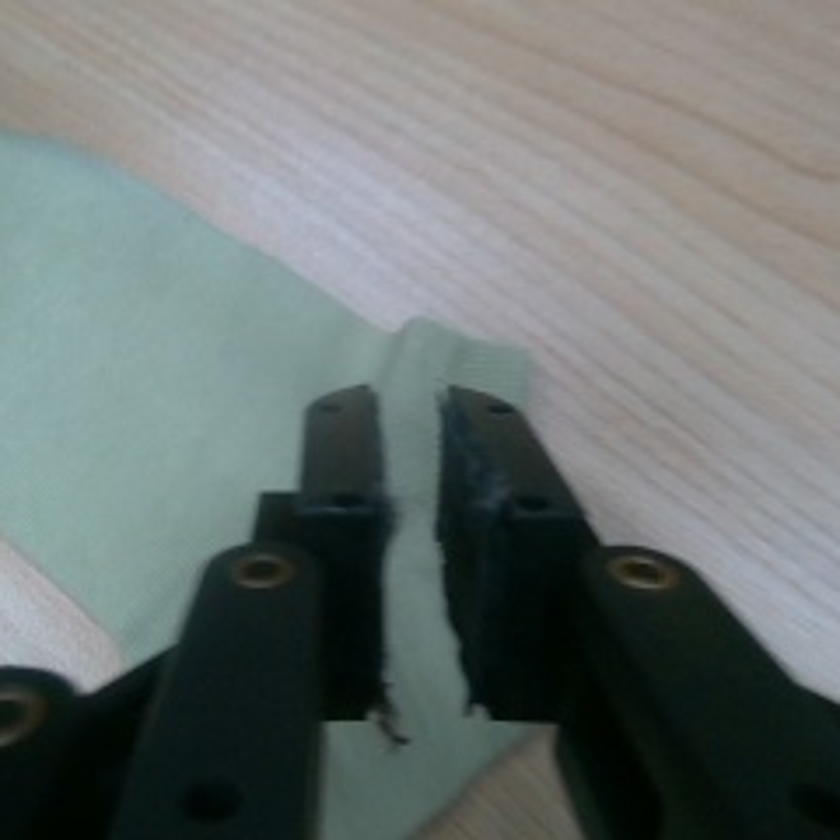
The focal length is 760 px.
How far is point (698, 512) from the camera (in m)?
0.142
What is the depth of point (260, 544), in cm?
7.5
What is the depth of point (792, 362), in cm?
15.2
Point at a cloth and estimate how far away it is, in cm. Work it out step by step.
Location: (89, 358)
Edges: (58, 583), (314, 291)
Span in the image = √((314 - 58)² + (583 - 291)²) = 388 px
True span ≈ 7.7 cm
Depth = focal length × true span / span in the image = 760 × 7.7 / 388 = 15.1 cm
